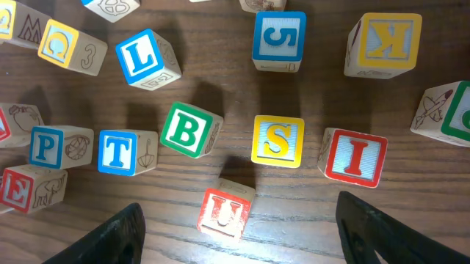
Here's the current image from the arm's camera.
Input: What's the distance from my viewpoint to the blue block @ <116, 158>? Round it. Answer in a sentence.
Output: The depth of the blue block @ <116, 158> is 17 centimeters.
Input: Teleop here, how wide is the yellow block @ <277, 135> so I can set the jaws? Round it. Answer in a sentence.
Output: The yellow block @ <277, 135> is roughly 3 centimeters across.
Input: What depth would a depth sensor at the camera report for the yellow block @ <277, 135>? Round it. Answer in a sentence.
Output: The yellow block @ <277, 135> appears at a camera distance of 14 centimeters.
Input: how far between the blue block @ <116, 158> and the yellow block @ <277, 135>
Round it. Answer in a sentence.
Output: Measured in 3D, the distance from the blue block @ <116, 158> to the yellow block @ <277, 135> is 11 centimeters.
